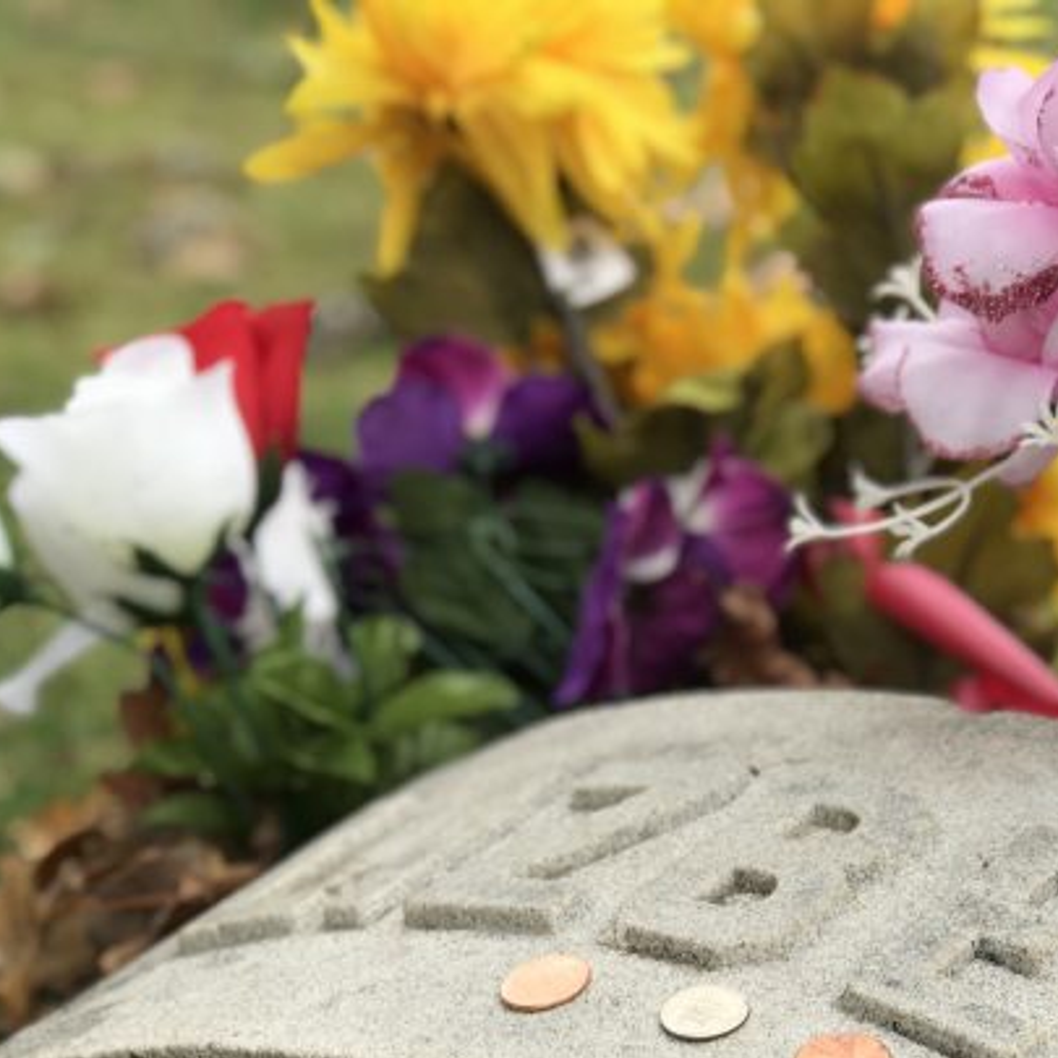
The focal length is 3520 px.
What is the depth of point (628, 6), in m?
1.023
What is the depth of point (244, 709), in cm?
97.9
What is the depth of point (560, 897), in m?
0.787
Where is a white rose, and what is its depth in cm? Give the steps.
Location: (126, 489)
Edge pixels: (19, 709), (192, 351)
Size in the image = sqrt((192 - 19)^2 + (709 - 351)^2) = 398 px
Physical size ≈ 10.4 cm
Depth = focal length * physical size / size in the image = 3520 * 10.4 / 398 = 92.0 cm
